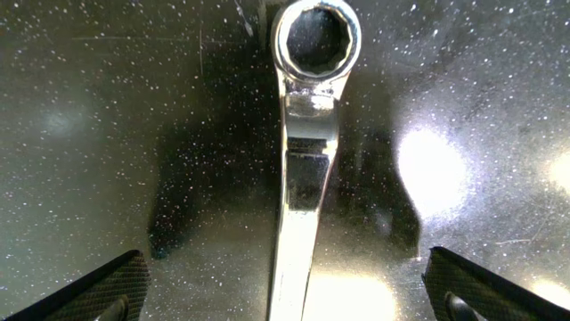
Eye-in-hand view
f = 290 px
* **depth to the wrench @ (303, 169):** 0.09 m
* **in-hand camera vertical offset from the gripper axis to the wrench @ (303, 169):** up: 0.03 m
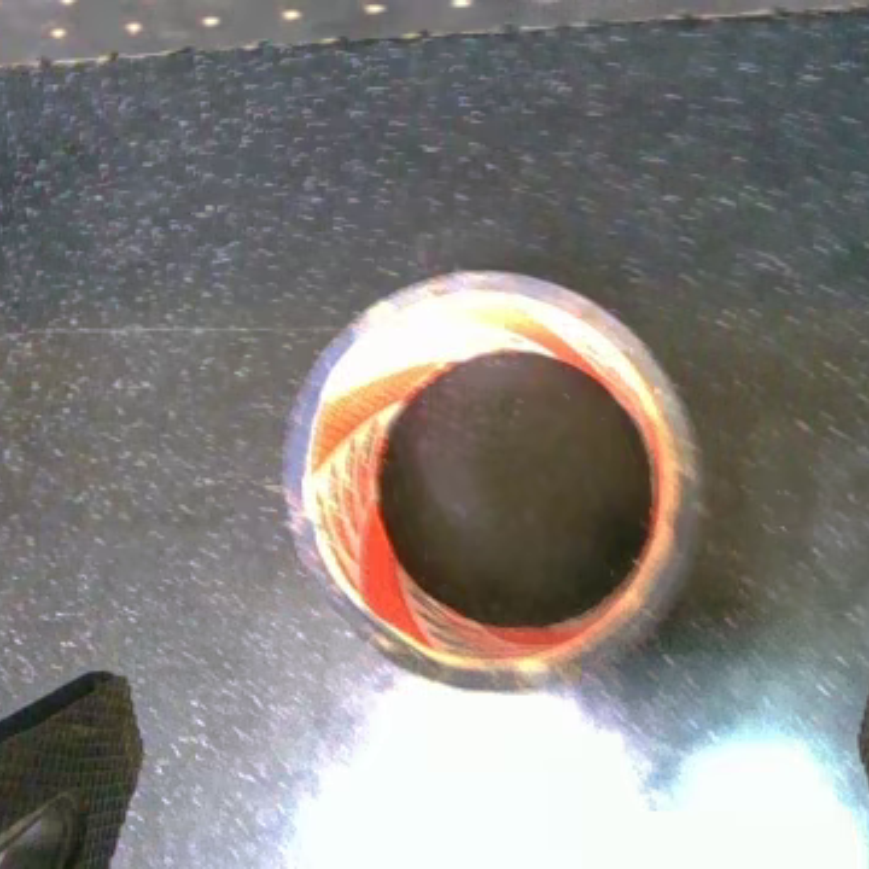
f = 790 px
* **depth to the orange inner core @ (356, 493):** 0.20 m
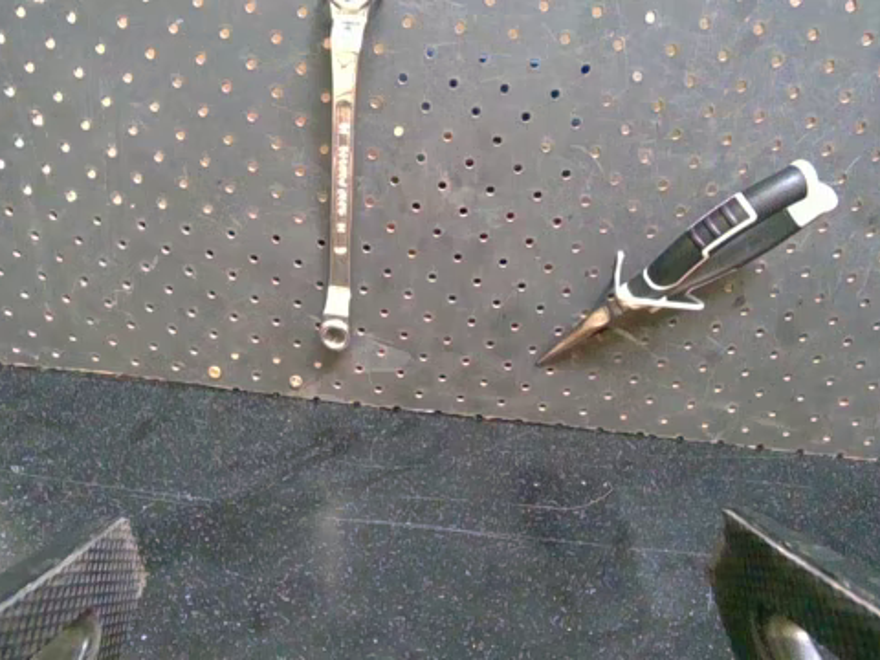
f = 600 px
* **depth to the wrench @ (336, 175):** 0.31 m
